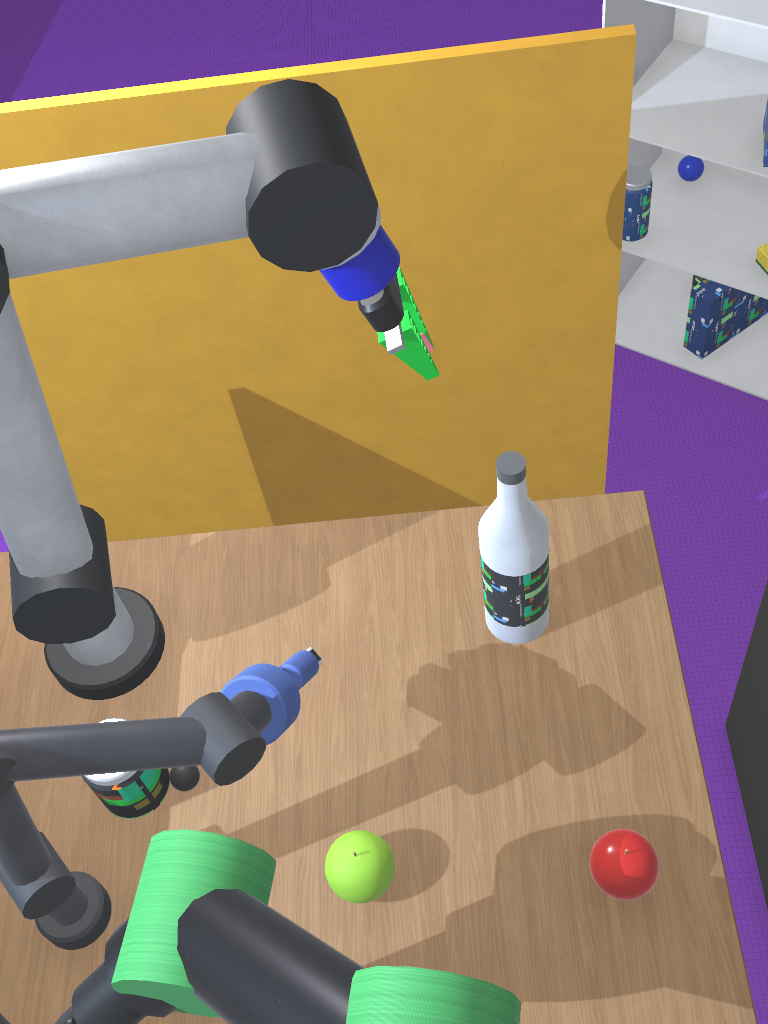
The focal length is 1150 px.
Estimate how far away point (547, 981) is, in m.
1.15
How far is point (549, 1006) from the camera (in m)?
1.13
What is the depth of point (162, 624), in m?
1.43
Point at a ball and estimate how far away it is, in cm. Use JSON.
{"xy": [184, 777], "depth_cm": 128.3}
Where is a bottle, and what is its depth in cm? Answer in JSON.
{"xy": [514, 557], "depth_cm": 121.8}
